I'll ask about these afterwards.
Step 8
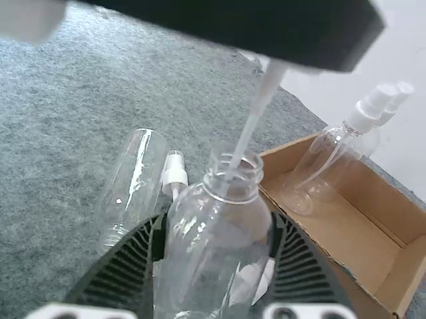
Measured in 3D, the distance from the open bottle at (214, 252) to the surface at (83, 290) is 0.047 metres.
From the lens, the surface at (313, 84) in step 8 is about 0.502 metres away.
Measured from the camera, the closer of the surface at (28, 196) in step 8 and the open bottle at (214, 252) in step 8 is the open bottle at (214, 252) in step 8.
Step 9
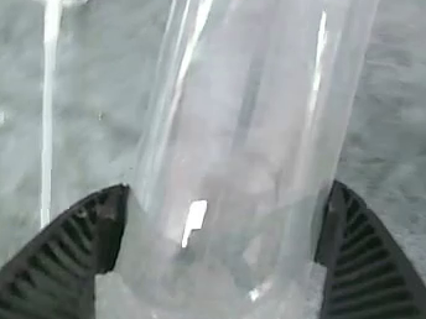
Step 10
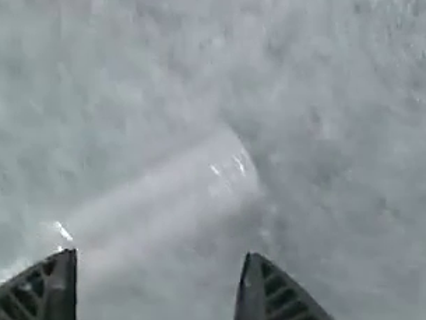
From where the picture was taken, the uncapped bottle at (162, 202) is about 0.293 metres away.
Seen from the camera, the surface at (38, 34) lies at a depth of 0.290 metres.
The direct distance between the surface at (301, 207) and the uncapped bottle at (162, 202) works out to 0.068 metres.
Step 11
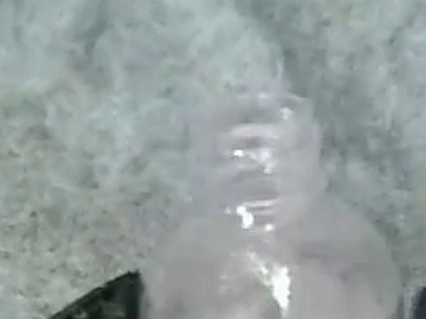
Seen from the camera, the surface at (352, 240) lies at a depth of 0.122 metres.
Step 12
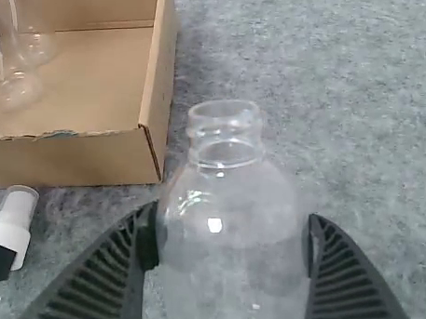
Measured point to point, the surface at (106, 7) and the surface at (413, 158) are 0.247 metres apart.
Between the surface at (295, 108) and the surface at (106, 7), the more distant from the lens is the surface at (106, 7).
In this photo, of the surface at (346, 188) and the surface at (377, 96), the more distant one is the surface at (377, 96).
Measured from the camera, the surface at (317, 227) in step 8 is 0.308 metres away.
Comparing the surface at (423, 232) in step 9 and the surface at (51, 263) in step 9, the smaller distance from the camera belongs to the surface at (51, 263) in step 9.
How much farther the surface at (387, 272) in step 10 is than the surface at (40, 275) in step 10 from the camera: 0.196 metres.
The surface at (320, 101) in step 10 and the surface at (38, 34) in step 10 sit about 0.142 metres from each other.
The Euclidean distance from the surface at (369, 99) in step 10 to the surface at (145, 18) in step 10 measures 0.119 metres.
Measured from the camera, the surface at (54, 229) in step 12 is 0.238 metres away.
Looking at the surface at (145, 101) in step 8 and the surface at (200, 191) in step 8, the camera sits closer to the surface at (200, 191) in step 8.
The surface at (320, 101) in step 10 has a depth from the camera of 0.321 metres.
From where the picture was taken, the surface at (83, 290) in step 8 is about 0.083 metres away.
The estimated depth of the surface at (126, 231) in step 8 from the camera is 0.227 metres.
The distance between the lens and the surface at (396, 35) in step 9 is 0.184 metres.
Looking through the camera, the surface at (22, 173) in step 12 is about 0.242 metres away.
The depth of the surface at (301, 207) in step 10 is 0.311 metres.
